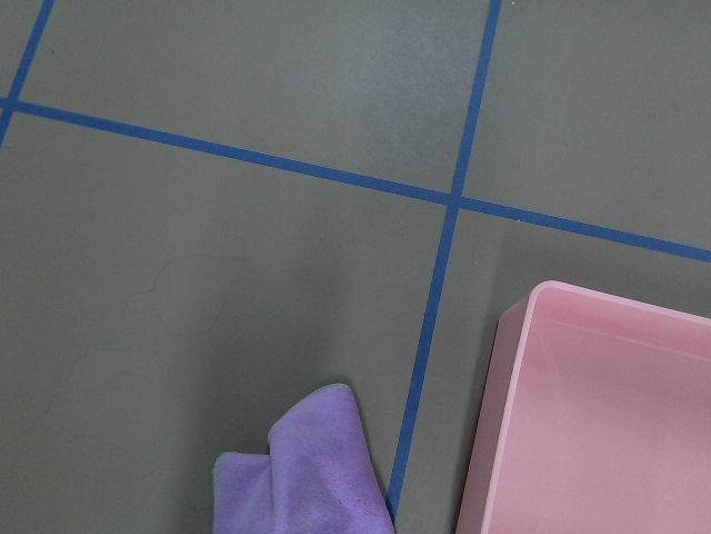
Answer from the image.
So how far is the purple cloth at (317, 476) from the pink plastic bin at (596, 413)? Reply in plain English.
The segment joining the purple cloth at (317, 476) and the pink plastic bin at (596, 413) has a length of 22.4 centimeters.

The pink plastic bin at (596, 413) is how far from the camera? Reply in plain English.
From where the picture was taken, the pink plastic bin at (596, 413) is about 40.5 centimeters away.

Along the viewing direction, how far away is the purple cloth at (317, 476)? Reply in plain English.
Along the camera's viewing axis, the purple cloth at (317, 476) is 34.8 centimeters out.

